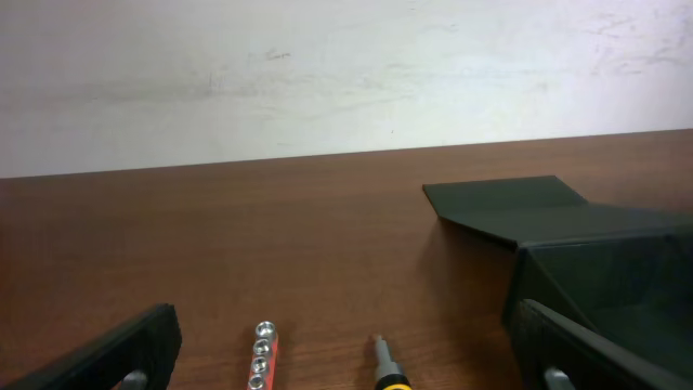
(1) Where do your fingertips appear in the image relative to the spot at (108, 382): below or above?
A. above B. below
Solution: A
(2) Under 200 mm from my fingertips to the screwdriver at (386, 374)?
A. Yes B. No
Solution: A
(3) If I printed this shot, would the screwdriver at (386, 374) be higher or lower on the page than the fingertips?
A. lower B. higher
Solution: A
